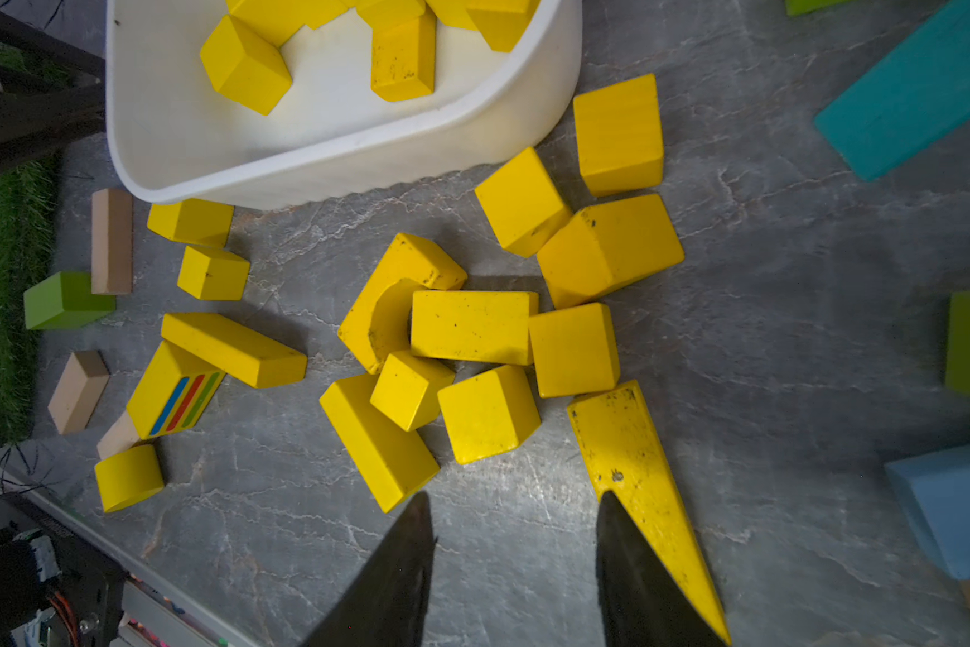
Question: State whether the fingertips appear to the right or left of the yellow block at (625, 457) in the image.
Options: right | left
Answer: left

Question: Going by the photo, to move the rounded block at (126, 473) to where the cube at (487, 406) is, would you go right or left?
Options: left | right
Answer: right

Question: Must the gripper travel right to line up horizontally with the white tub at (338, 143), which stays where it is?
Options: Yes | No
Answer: No

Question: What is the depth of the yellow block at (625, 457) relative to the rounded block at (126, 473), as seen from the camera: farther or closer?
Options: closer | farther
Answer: closer

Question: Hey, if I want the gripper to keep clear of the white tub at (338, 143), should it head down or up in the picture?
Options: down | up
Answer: down

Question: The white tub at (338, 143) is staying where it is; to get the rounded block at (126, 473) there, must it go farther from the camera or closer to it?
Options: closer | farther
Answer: closer

